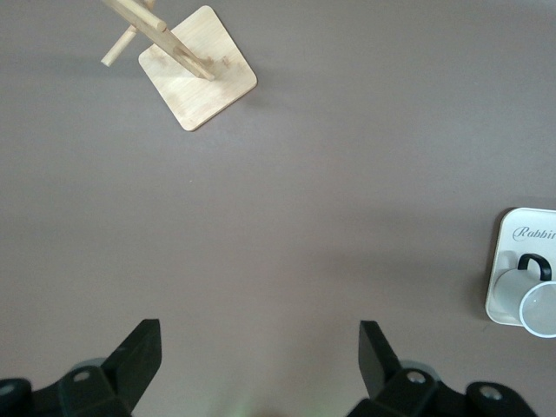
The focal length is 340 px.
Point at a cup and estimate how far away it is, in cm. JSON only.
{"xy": [526, 293], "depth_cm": 53.8}
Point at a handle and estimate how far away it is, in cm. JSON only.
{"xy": [524, 261], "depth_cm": 59.1}
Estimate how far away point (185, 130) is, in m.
0.621
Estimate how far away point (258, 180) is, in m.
0.625
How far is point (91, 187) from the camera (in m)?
0.648
